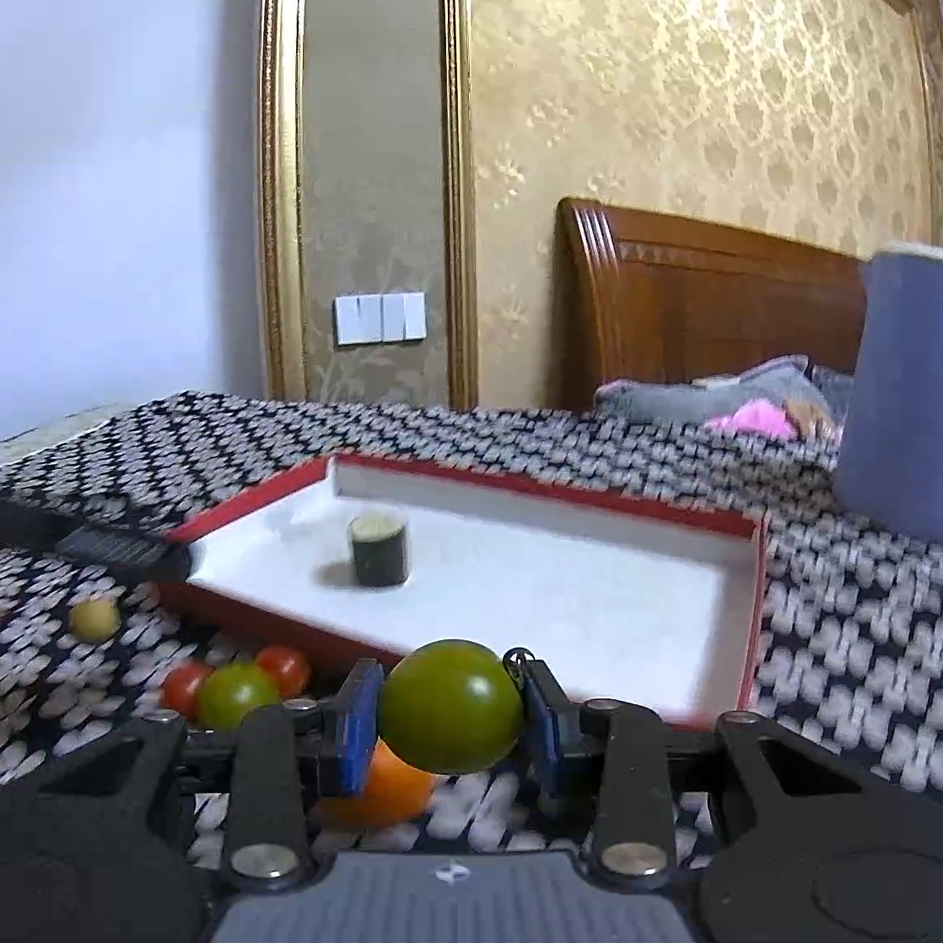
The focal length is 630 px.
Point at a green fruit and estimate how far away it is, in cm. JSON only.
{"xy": [449, 713], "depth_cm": 12.0}
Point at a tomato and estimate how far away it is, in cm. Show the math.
Location: (285, 664)
Edges: (269, 646), (304, 689)
Apparent size = sqrt((304 - 269)^2 + (689 - 646)^2) = 55 px
Physical size: about 2.5 cm
Distance from the camera = focal length * physical size / apparent size = 630 * 2.5 / 55 = 28.6 cm
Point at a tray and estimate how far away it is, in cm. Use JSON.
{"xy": [636, 600], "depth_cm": 33.3}
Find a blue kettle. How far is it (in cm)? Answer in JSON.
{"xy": [922, 462], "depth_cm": 38.9}
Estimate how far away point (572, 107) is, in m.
1.162
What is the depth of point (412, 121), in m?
1.019
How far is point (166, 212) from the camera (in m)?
0.974
